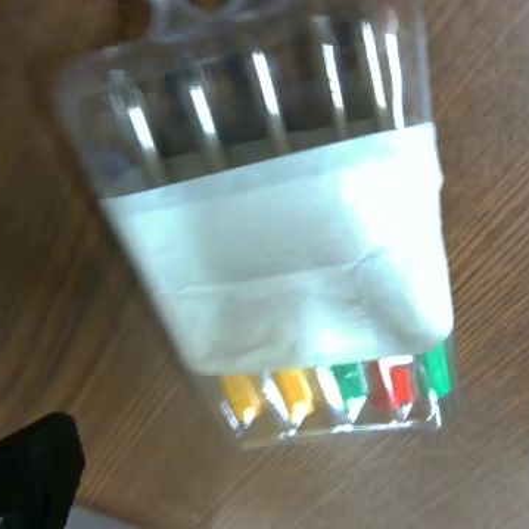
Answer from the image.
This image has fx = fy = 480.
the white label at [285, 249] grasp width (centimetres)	7
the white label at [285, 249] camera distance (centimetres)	10
